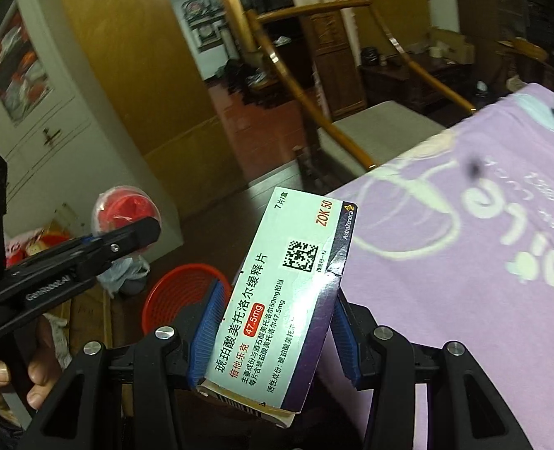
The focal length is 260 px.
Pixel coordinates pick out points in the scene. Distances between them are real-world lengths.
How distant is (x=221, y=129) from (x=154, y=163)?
1.533 ft

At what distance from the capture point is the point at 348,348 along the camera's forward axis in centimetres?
7.7

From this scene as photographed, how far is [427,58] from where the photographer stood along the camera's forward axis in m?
1.479

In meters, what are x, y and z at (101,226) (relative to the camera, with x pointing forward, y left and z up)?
(0.147, 0.122, -0.002)

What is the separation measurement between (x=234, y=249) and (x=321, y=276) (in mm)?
1231

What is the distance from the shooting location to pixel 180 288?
0.548 metres

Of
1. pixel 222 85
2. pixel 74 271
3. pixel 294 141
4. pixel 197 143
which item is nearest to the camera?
pixel 74 271

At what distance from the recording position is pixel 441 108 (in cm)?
164.2

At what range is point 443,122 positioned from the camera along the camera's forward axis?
1.555 m

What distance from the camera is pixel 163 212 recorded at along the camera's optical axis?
129.2 centimetres

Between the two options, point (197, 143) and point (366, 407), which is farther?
point (197, 143)

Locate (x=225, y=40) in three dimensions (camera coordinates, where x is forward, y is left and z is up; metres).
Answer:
(3.068, 0.774, 2.796)

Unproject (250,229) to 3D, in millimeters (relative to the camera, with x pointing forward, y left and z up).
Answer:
(1380, 142, -25)

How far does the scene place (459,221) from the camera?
0.702 feet

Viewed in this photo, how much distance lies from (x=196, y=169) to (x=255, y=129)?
114.6cm

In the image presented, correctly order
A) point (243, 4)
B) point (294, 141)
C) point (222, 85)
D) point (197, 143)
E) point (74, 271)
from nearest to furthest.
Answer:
point (74, 271), point (197, 143), point (294, 141), point (243, 4), point (222, 85)

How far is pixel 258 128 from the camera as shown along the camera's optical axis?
8.086 feet

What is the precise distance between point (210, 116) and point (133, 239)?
4.729 feet

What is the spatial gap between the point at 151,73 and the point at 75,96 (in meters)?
0.515

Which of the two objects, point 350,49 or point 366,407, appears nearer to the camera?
point 366,407

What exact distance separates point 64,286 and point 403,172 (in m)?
0.318

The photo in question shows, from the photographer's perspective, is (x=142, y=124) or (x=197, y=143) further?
(x=197, y=143)

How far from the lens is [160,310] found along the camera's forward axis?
51.3 cm
